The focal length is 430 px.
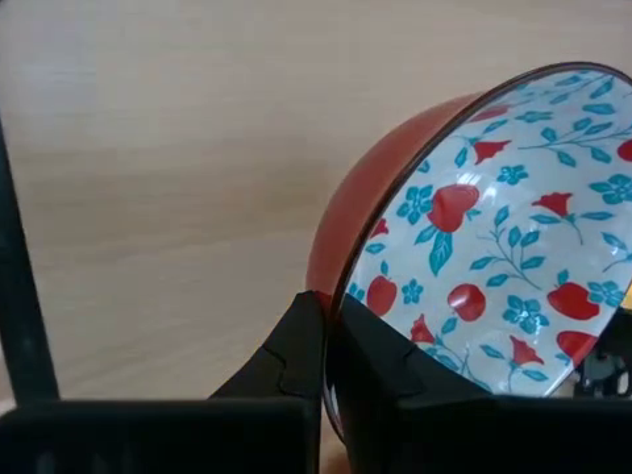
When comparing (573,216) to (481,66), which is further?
(481,66)

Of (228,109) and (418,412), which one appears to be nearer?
(418,412)

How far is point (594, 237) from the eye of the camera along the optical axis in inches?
6.08

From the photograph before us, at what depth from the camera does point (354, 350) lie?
0.077 metres

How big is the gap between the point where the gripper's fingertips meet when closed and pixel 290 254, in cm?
7.2

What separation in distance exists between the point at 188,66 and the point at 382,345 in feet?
0.395

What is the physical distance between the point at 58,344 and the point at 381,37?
17.3cm

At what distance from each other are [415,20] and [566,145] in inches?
3.54

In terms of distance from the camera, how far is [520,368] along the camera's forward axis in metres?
0.159

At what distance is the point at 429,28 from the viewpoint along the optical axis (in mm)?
194

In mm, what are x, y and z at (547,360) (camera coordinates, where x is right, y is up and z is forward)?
(83, -45, 158)

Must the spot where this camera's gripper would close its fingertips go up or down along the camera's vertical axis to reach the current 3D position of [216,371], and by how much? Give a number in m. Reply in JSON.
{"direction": "down", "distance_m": 0.035}

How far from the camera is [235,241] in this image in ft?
0.547

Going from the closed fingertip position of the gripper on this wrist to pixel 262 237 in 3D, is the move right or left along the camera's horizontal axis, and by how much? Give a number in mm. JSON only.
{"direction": "left", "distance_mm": 25}

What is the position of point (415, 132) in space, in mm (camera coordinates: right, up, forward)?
(23, 24, 99)

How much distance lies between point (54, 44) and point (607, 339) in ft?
2.171

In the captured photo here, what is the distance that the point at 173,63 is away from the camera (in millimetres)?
144

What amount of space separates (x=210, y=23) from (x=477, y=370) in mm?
158

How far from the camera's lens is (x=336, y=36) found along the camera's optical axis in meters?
0.173

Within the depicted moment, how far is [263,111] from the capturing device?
163 mm

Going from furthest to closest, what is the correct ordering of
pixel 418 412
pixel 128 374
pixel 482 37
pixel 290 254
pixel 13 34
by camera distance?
pixel 482 37 → pixel 290 254 → pixel 128 374 → pixel 13 34 → pixel 418 412

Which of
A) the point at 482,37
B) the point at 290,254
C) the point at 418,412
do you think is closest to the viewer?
the point at 418,412

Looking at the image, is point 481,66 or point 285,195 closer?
point 285,195

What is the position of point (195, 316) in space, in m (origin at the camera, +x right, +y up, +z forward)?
(-0.047, -0.031, 0.164)

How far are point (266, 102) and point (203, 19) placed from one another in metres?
0.036

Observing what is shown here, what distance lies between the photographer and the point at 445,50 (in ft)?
0.659

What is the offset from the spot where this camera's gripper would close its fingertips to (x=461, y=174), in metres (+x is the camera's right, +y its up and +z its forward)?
(0.046, 0.041, 0.037)
